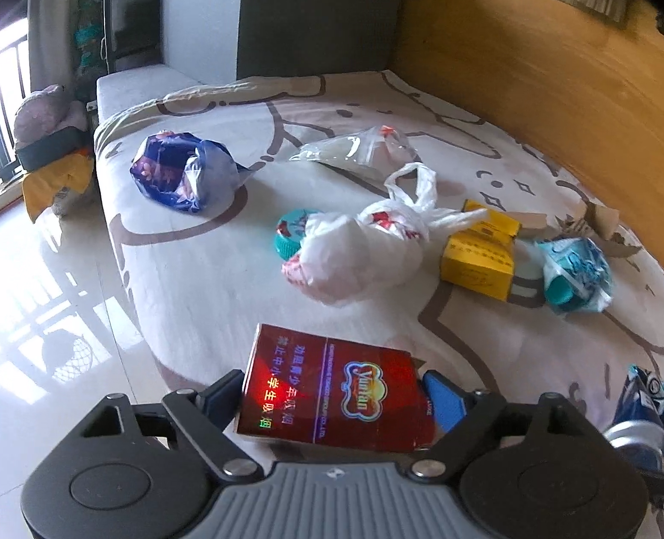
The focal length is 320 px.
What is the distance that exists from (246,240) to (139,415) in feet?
0.549

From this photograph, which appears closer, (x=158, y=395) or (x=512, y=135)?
(x=512, y=135)

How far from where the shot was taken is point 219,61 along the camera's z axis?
1.565 ft

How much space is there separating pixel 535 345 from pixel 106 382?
879 millimetres

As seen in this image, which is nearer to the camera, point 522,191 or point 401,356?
point 401,356

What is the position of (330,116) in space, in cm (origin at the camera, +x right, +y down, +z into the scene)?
(-0.3, -22.4, 42.7)

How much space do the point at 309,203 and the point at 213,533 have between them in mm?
257

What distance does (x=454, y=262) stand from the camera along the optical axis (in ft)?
0.704

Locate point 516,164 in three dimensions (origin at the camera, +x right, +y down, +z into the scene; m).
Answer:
(0.289, -0.174, 0.427)

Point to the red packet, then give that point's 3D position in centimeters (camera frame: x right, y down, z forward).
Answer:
(335, 395), at (0.1, 5.0, 12.1)

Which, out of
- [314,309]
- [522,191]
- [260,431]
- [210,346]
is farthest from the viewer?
[522,191]

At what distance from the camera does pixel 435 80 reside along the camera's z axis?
0.558 metres

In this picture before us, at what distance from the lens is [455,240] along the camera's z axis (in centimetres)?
22.7

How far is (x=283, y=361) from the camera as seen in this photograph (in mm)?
130

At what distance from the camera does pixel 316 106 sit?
45.3cm

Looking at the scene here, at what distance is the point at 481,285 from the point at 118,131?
18.32 inches

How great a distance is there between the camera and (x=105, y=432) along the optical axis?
0.068m

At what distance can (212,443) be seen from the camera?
0.214ft
